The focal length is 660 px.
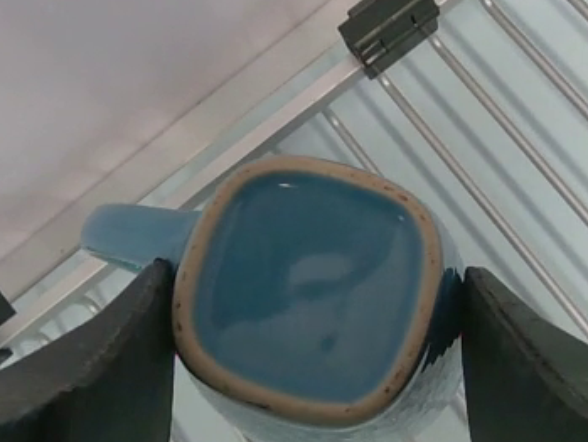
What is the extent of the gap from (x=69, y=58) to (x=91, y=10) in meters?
0.023

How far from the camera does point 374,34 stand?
0.205 meters

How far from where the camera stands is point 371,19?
205mm

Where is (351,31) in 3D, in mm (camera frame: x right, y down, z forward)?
(18, -60, 206)

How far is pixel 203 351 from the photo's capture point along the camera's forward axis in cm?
12.6

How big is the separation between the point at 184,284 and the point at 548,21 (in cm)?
21.8

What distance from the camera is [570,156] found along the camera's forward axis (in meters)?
0.263

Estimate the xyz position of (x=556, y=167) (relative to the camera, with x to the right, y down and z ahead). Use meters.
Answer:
(0.108, -0.022, 0.264)

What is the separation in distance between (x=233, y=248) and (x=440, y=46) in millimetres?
184

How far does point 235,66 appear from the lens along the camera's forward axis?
1.069 feet

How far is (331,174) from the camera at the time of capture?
134 mm

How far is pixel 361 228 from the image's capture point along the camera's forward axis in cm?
13.0

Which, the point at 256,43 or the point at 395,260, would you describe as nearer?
the point at 395,260

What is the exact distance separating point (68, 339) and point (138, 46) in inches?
7.60

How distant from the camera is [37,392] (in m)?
0.083

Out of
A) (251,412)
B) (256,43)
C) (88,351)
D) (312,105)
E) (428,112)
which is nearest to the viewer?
(88,351)

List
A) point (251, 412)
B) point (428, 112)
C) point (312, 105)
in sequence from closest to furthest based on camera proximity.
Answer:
point (251, 412)
point (312, 105)
point (428, 112)

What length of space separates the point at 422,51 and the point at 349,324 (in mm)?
196

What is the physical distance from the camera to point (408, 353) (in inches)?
4.76

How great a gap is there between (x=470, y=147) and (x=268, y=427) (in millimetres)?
180

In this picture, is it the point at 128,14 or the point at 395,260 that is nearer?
the point at 395,260

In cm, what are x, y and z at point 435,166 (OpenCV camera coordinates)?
(6.1, -2.3, 27.8)

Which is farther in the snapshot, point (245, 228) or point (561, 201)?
point (561, 201)
